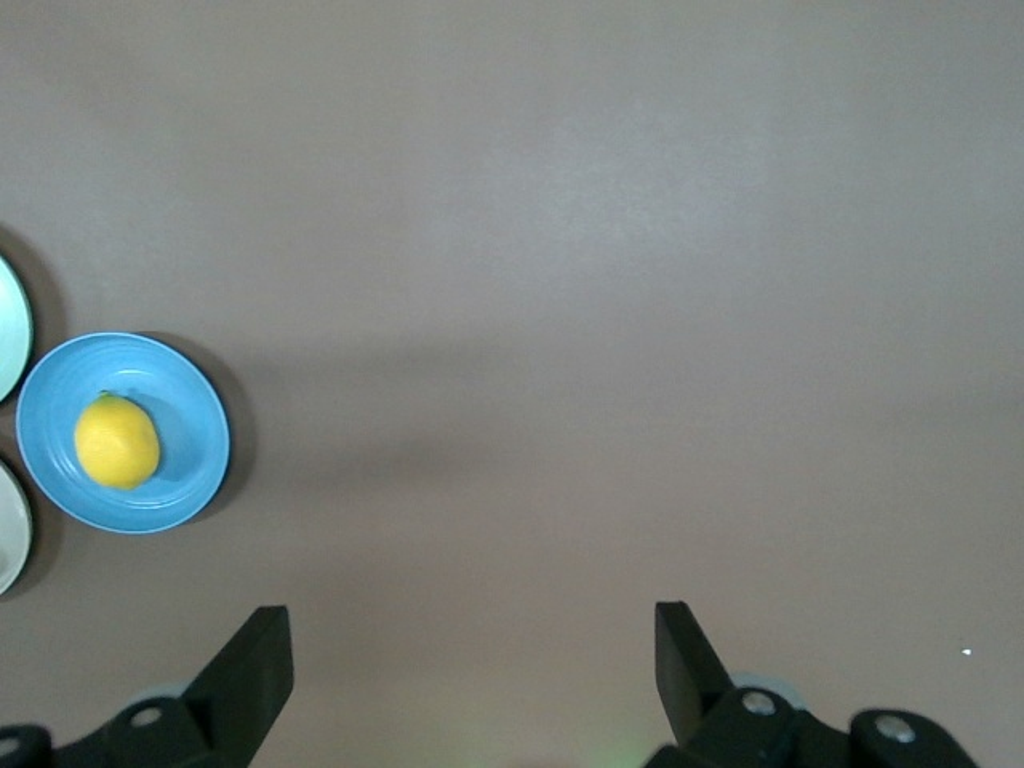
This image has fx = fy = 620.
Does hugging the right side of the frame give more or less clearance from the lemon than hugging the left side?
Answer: more
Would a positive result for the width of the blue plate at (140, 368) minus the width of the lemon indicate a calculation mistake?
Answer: no
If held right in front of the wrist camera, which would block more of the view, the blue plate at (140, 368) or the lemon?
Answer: the blue plate
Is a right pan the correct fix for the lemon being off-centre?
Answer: no
